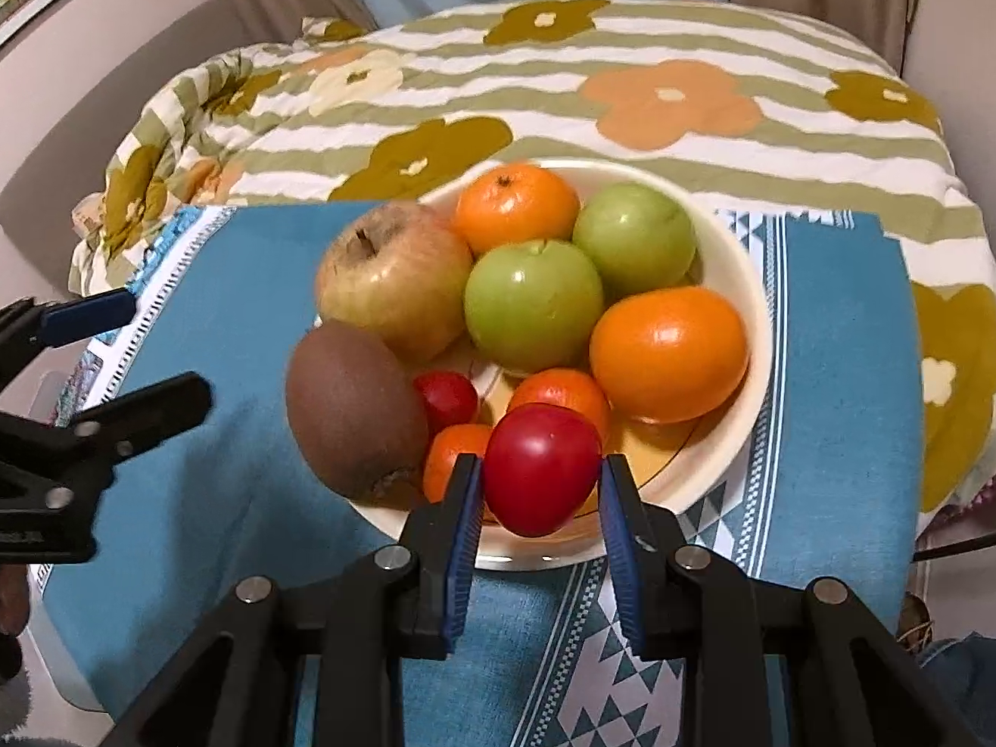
Scanning the photo from right to left, which object comes up first: the kiwi or the small red tomato at (x=543, y=452)?
=> The small red tomato.
Which direction, as seen by the camera, would carry the kiwi toward the small red tomato at (x=543, y=452) rather than away from it: left or right?
=> Right.
